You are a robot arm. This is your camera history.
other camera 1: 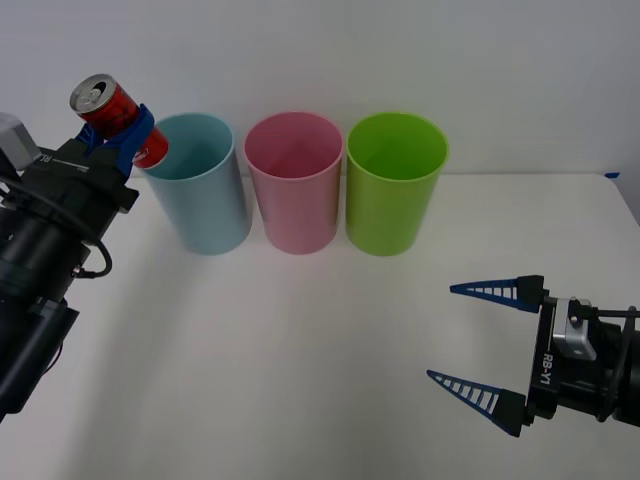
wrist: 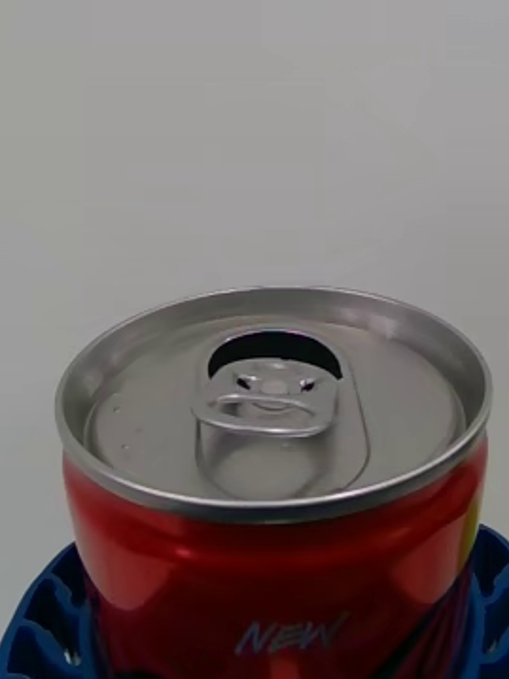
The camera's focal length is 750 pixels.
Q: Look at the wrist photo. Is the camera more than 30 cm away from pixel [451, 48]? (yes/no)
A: Yes
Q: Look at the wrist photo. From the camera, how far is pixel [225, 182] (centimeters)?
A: Roughly 42.1 cm
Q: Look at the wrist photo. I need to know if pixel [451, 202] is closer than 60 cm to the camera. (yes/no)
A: Yes
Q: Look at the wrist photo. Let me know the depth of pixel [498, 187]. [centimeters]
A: Roughly 44.3 cm
